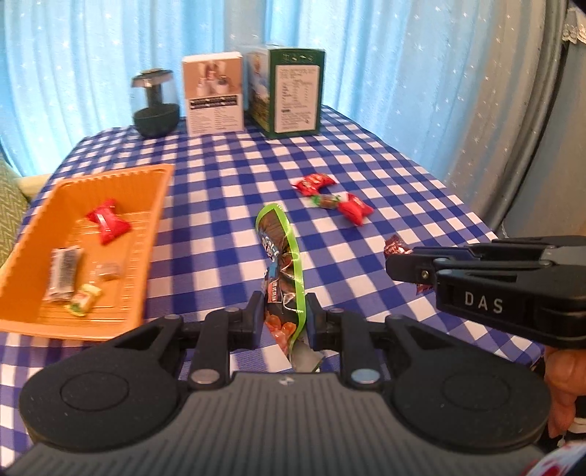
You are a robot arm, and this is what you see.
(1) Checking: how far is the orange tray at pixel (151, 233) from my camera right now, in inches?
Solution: 10.0 inches.
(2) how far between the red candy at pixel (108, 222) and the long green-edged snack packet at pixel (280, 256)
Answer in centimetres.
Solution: 29.8 centimetres.
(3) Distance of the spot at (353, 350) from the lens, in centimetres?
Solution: 7.1 centimetres.
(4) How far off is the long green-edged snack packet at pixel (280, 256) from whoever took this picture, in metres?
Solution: 0.146 metres.
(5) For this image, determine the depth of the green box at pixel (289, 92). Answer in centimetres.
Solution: 51.0 centimetres.
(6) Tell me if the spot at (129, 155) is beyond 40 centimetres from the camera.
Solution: Yes.
